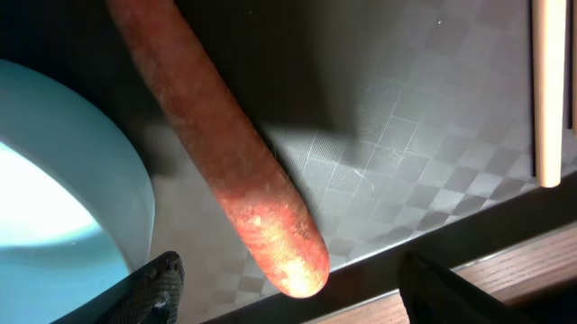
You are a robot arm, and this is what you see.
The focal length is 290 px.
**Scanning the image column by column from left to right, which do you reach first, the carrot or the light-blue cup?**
the light-blue cup

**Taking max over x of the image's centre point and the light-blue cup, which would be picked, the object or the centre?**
the centre

